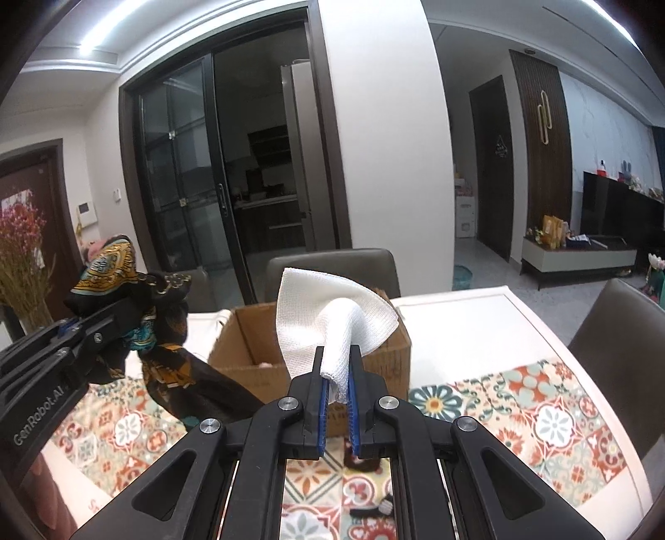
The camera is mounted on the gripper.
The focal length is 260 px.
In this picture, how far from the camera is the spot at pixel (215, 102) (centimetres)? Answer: It's 115.4 cm away.
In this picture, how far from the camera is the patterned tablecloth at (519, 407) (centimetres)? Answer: It's 28.7 cm away.
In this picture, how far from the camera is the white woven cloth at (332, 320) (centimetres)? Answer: It's 12.1 cm away.
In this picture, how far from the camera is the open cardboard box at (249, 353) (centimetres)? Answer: It's 40.6 cm away.
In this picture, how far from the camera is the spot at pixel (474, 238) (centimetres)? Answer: It's 323.2 cm away.
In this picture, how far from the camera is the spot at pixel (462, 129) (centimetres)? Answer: It's 280.8 cm away.
